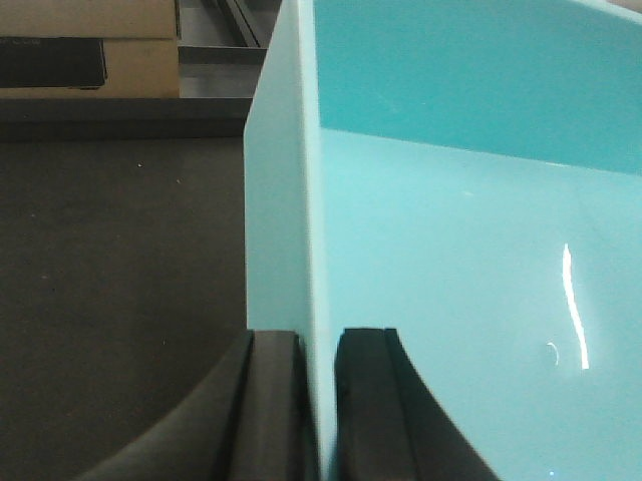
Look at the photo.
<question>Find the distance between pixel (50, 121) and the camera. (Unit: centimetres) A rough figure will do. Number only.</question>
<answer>77</answer>
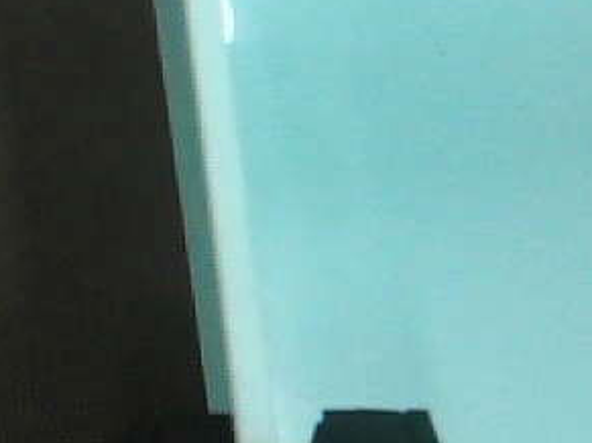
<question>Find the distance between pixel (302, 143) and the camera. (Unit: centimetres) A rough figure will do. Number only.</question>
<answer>23</answer>
